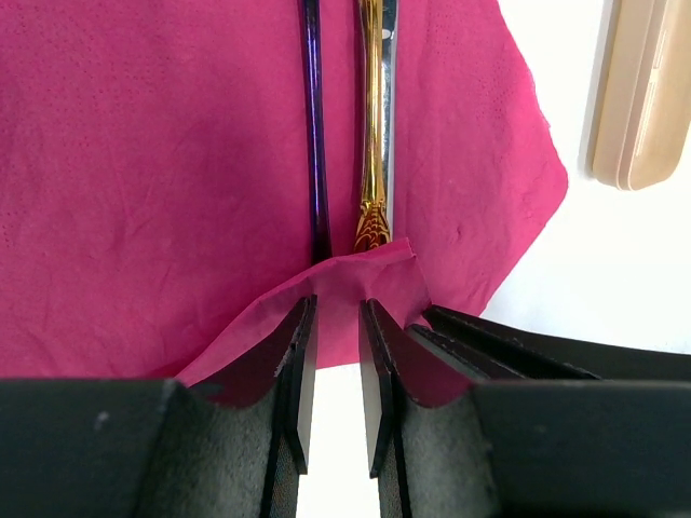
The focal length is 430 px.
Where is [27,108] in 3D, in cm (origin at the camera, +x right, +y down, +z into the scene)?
(-7.7, -3.7, 10.2)

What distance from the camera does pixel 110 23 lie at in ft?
0.340

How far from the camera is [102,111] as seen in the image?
10.9 centimetres

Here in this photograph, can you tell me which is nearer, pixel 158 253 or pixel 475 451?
pixel 475 451

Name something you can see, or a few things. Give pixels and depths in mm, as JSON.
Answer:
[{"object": "magenta paper napkin", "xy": [162, 162], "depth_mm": 121}, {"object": "dark bluish handle", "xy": [313, 130], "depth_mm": 138}]

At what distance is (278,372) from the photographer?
0.279ft

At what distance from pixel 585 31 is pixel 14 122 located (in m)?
0.216

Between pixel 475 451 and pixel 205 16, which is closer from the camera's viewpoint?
pixel 475 451

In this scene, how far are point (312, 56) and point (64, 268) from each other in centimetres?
9.5

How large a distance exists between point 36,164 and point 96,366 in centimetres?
6.3

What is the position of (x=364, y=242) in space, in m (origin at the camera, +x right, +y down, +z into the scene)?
(0.007, -0.007, 0.161)

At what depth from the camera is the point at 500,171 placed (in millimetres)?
189

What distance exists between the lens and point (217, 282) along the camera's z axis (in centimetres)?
14.2

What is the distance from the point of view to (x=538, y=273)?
233mm

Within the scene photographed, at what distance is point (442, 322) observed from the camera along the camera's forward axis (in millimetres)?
170

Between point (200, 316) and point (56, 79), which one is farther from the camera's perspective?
point (200, 316)

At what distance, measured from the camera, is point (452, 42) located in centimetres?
15.4

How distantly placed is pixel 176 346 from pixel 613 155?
0.218 meters
